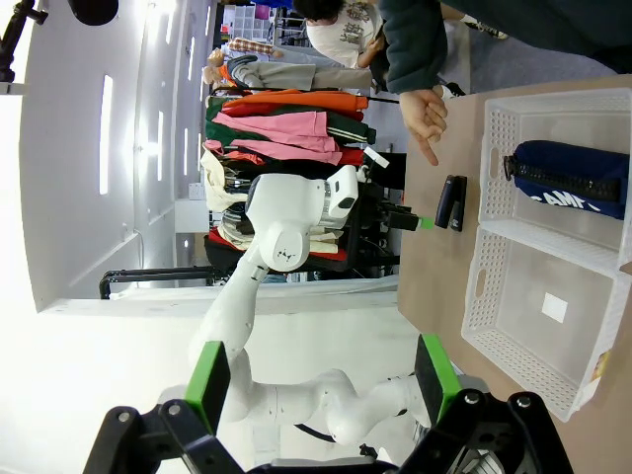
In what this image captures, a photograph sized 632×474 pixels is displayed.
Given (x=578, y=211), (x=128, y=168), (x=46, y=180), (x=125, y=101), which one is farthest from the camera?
(x=128, y=168)

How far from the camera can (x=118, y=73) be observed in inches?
110.53

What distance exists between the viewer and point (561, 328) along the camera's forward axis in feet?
1.50

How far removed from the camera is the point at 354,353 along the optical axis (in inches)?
82.54

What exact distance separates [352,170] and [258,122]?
49.51 inches

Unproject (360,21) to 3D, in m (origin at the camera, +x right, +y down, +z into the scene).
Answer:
(0.241, -1.226, 1.721)

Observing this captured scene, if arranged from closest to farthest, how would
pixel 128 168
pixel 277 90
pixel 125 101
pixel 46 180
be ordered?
pixel 46 180, pixel 277 90, pixel 125 101, pixel 128 168

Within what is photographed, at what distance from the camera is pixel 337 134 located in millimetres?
1785

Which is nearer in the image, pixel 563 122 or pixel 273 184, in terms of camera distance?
pixel 563 122

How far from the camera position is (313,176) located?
1841 millimetres

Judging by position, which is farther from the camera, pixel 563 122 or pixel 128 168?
pixel 128 168

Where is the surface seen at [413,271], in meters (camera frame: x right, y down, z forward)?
(0.262, 0.079, 0.956)

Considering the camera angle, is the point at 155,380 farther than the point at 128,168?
No

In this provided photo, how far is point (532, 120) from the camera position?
503mm

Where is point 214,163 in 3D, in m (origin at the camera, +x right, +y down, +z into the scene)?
(-0.560, -0.429, 1.873)

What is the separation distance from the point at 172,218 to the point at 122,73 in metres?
2.85

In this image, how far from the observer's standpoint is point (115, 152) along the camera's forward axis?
292.1 cm

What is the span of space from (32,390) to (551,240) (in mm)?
2628

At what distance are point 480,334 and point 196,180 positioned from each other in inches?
261.10

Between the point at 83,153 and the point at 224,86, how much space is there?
1.26 metres

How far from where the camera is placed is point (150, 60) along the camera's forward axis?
3777 millimetres

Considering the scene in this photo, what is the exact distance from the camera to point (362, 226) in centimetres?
63.5

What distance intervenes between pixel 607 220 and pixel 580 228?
53mm
